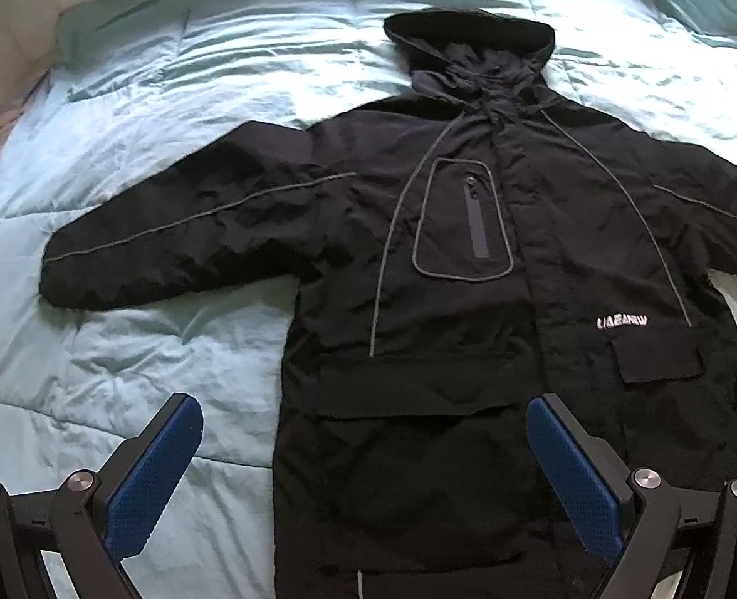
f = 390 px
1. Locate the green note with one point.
Not in view.
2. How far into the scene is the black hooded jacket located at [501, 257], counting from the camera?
About 39.2 cm.
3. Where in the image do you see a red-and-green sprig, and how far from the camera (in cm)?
Not in view.
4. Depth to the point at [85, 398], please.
About 35.1 cm.
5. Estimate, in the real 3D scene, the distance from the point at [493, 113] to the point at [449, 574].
About 53.5 cm.
